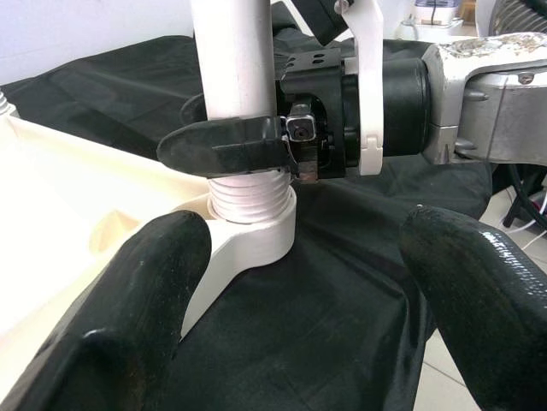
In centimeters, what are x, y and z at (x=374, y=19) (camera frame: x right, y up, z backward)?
(3.9, 7.3, -13.3)

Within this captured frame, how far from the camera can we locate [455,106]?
0.142m

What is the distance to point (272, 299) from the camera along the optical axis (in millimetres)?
206

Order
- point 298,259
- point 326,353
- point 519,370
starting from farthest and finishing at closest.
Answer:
point 298,259 > point 326,353 > point 519,370

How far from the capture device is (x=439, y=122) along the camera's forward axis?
147mm

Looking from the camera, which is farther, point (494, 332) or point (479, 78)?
point (479, 78)

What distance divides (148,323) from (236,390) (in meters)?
0.124

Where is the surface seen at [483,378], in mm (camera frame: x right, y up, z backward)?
(42, -35, -68)

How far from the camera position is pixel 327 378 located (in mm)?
174

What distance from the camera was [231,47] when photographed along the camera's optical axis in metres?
0.151

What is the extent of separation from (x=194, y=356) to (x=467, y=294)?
0.483 ft

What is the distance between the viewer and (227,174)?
6.33 inches

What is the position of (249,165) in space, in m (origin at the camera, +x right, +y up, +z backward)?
(-0.011, 0.018, -0.155)

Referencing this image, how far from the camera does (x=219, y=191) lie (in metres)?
0.197

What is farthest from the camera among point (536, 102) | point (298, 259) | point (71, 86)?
point (71, 86)

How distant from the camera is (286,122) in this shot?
0.147 meters

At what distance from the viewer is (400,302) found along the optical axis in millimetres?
206

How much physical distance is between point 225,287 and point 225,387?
0.198 ft

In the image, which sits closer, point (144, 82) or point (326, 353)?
point (326, 353)

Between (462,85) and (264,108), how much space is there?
0.085 m

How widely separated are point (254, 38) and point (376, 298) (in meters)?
0.158

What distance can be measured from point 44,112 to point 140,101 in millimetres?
114

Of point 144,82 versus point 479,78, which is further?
point 144,82
